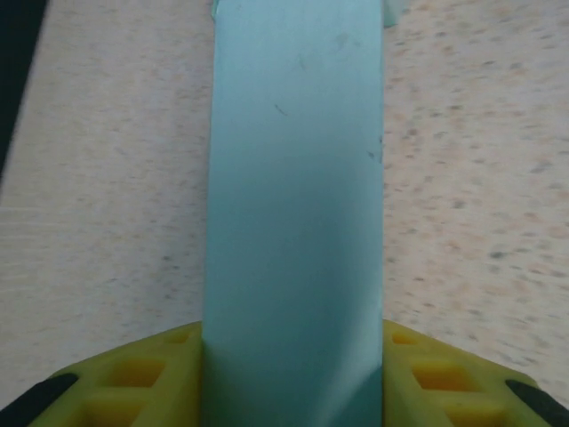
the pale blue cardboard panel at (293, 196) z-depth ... 3.0 inches
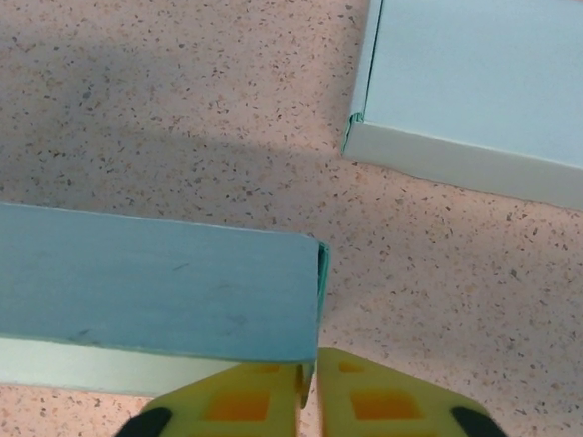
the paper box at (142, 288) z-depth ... 3.4 inches
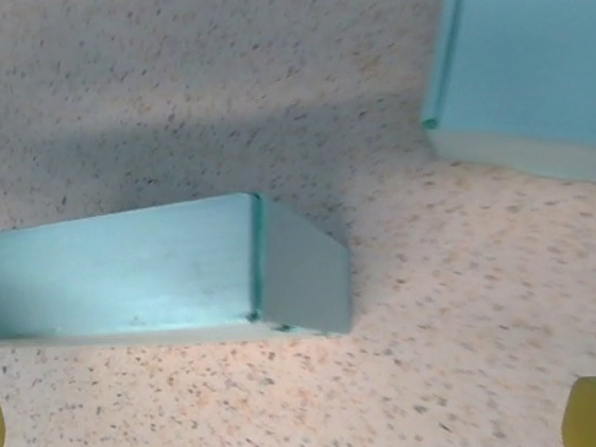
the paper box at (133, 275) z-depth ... 7.3 inches
